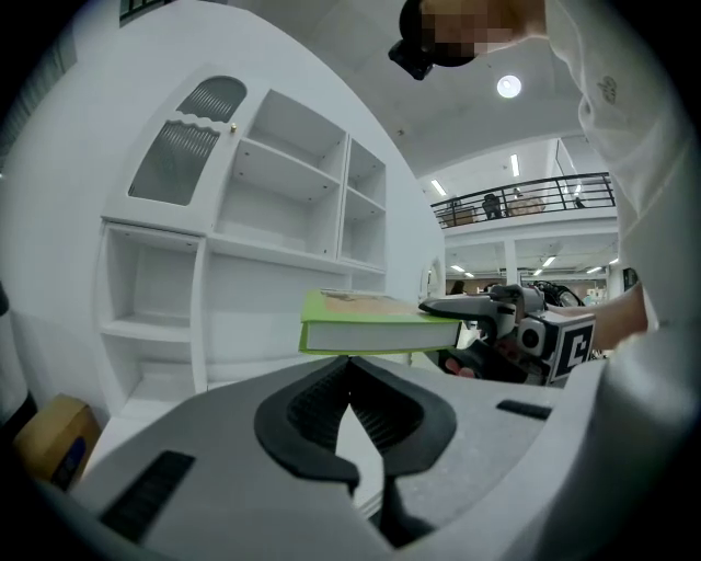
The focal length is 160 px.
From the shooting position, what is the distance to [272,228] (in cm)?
65.6

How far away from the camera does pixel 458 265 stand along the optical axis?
4653 millimetres

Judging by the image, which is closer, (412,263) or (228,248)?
(228,248)

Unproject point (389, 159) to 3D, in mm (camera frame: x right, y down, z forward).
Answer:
(346, -1067, 1262)

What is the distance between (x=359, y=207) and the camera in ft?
2.512

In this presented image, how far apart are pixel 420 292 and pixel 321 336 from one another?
1.522 meters

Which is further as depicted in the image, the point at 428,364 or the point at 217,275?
the point at 428,364

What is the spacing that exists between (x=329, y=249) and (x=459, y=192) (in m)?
4.966

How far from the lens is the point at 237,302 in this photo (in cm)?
57.0

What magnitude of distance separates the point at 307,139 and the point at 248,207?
1.463 feet

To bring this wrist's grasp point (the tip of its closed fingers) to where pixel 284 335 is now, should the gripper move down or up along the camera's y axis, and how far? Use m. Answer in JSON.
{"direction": "down", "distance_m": 0.200}

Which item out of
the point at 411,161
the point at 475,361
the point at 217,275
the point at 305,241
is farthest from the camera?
the point at 411,161

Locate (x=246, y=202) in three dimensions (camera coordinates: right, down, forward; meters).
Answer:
(-0.425, -0.319, 0.581)

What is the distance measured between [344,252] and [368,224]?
0.666 ft

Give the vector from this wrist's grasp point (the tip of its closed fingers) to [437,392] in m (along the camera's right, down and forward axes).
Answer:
(0.030, -0.004, -0.051)

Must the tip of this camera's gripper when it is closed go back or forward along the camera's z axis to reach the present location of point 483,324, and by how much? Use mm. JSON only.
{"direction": "forward", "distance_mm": 41}

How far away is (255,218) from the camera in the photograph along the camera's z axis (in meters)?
0.610

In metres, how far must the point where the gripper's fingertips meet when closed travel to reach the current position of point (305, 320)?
0.049

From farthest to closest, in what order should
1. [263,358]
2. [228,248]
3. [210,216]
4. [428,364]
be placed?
[428,364]
[263,358]
[228,248]
[210,216]

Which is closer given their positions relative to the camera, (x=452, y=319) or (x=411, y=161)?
(x=452, y=319)

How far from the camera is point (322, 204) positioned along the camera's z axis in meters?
0.682

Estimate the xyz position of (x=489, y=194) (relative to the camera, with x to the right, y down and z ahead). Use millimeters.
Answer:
(3057, -1877, 2778)

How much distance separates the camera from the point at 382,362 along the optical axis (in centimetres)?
9.5

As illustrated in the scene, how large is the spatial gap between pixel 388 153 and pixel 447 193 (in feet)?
12.664

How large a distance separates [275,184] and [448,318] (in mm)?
745

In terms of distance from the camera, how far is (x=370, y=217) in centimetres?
84.6

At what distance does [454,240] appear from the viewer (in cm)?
313.6
